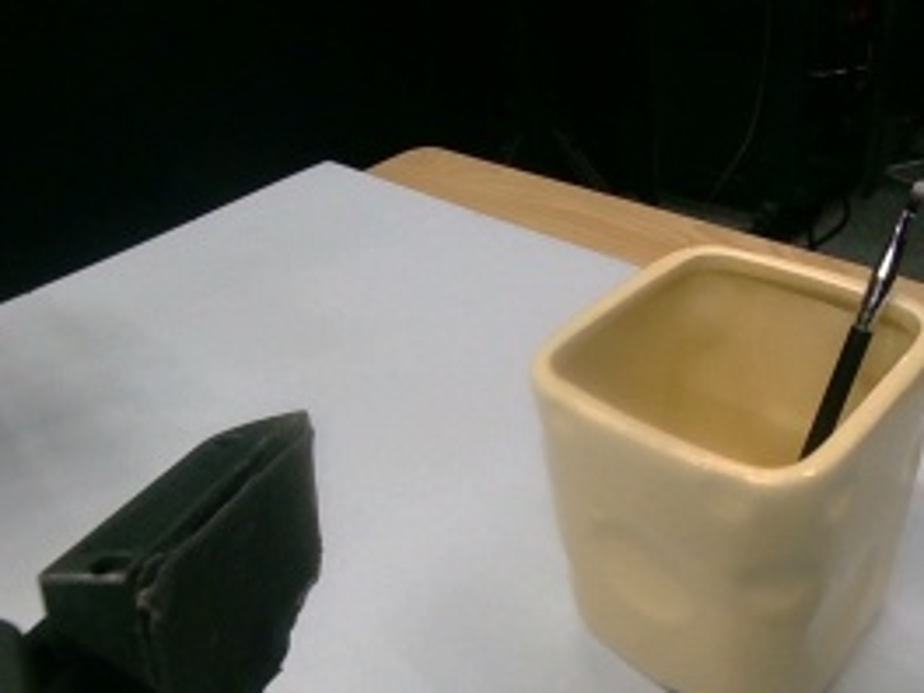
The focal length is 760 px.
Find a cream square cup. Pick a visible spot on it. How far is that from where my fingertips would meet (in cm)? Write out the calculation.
Where the fingertips would meet: at (614, 463), depth ≈ 11.2 cm
Cream square cup: at (729, 537), depth ≈ 16.4 cm
Forward = object depth - fingertip depth = 16.4 - 11.2 = 5.2 cm
Right of the fingertips ≈ 2.9 cm
Down from the fingertips ≈ 1.9 cm
Total distance = √(forward² + right² + down²) = √(5.2² + 2.9² + 1.9²) = 6.2 cm
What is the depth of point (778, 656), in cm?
19.1
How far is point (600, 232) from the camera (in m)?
0.522
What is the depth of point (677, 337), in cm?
23.7
